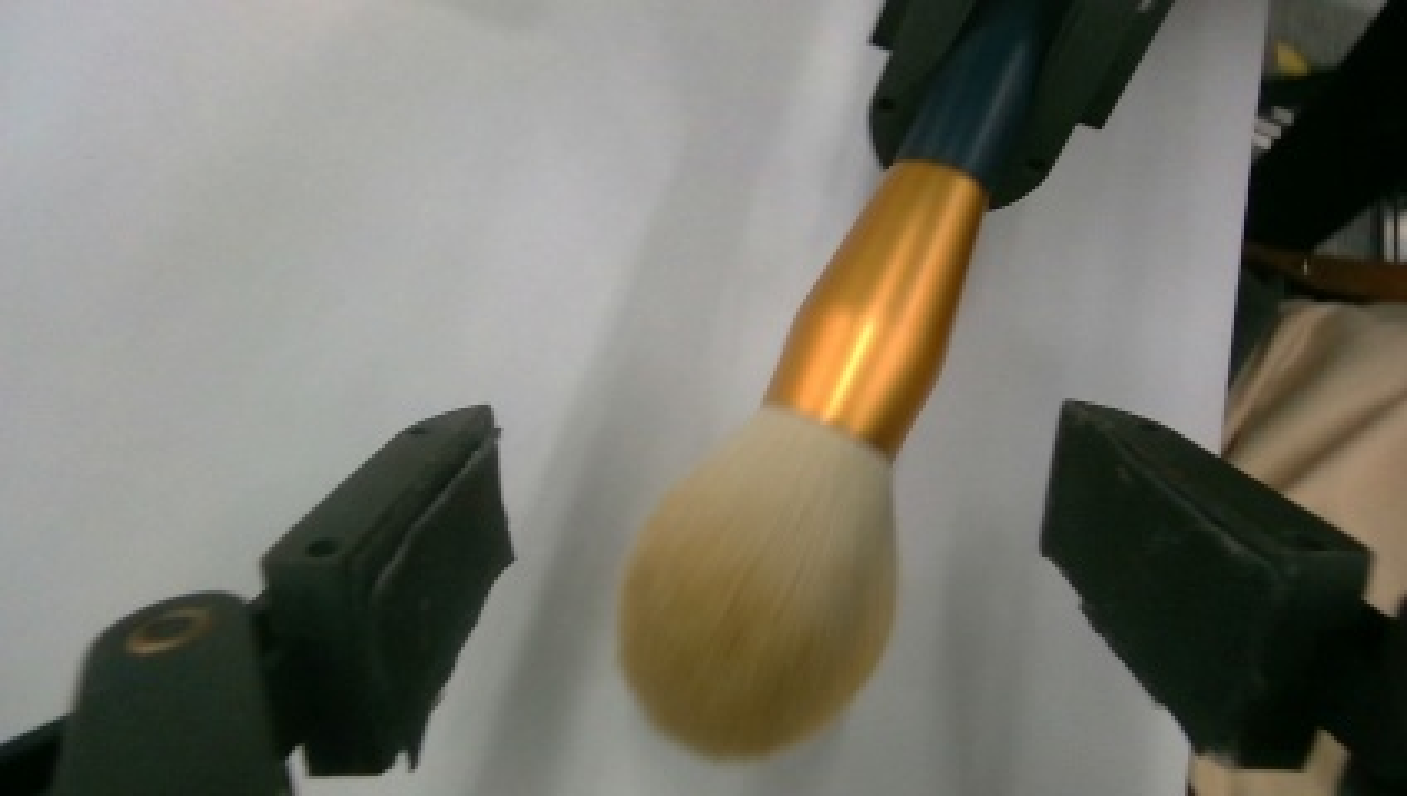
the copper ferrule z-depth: 11 cm
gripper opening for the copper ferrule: 2 cm
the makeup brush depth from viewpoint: 10 cm
